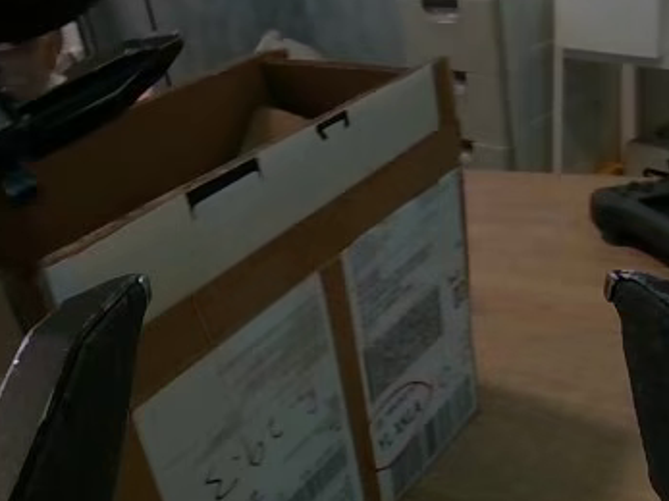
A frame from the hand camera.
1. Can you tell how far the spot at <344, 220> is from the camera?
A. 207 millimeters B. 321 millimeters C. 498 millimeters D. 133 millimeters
B
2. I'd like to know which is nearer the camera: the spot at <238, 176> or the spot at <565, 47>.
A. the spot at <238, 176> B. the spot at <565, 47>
A
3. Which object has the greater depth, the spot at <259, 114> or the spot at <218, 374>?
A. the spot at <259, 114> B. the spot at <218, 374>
A
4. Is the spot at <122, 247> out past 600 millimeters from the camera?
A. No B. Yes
A
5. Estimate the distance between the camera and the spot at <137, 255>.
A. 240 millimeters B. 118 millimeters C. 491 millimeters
A
